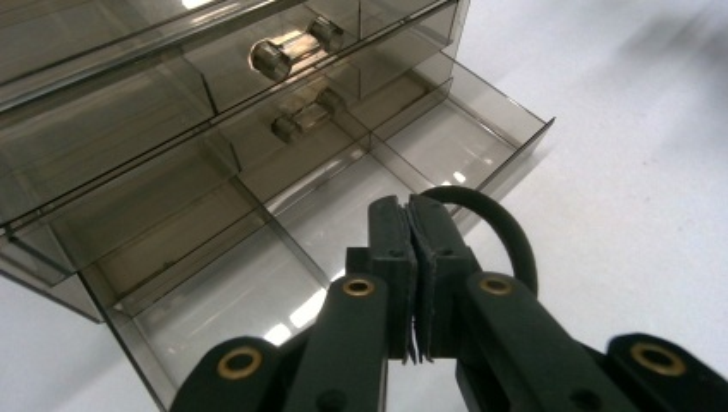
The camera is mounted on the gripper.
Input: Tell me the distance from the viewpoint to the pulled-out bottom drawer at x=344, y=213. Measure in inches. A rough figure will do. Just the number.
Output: 8
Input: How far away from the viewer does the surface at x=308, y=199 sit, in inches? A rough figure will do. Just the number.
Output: 8
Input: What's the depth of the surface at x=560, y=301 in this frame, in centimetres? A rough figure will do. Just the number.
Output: 18
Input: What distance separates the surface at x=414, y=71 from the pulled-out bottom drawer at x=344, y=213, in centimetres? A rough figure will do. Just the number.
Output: 10
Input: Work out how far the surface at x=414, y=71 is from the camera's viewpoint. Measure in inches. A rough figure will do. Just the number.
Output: 9
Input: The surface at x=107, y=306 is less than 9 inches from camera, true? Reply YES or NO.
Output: YES.
